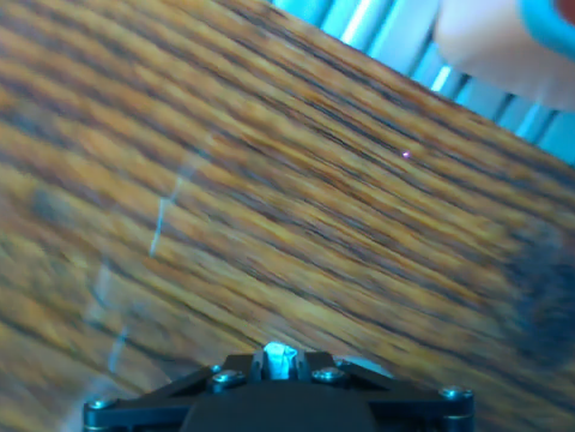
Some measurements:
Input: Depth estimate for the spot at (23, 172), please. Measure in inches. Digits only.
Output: 15.5
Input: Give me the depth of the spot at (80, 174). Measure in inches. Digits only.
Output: 15.7
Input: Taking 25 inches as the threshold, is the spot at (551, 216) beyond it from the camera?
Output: Nope.
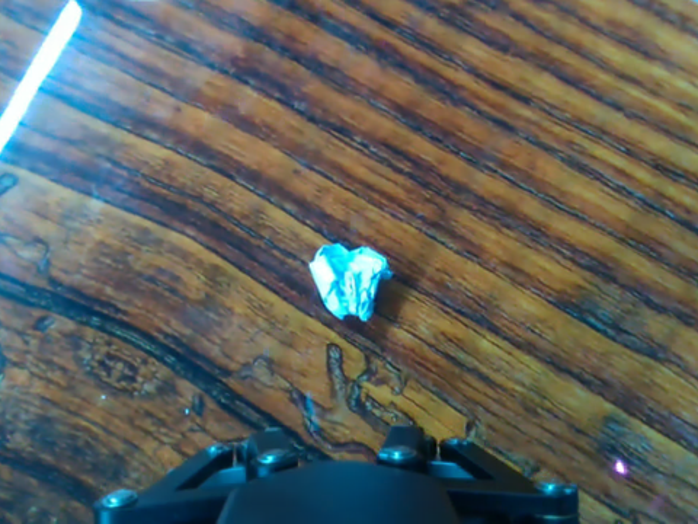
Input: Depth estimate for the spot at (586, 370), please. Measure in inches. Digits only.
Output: 12.6
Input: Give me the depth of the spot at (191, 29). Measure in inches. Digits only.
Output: 12.6
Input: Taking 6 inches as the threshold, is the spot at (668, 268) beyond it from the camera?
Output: Yep.
